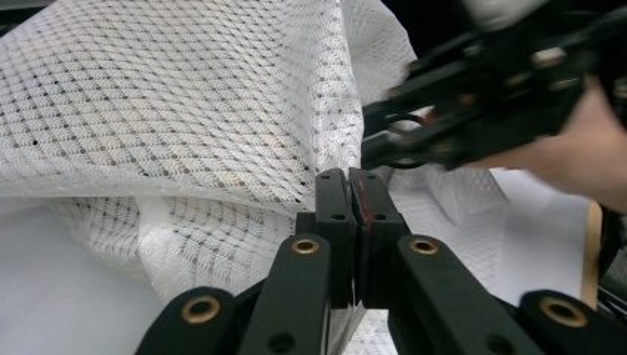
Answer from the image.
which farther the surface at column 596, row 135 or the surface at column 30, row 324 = surface at column 596, row 135
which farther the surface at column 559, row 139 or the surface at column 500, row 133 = surface at column 559, row 139
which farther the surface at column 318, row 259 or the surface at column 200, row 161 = surface at column 200, row 161
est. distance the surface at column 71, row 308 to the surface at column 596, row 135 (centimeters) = 31.7
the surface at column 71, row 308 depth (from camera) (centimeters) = 17.3
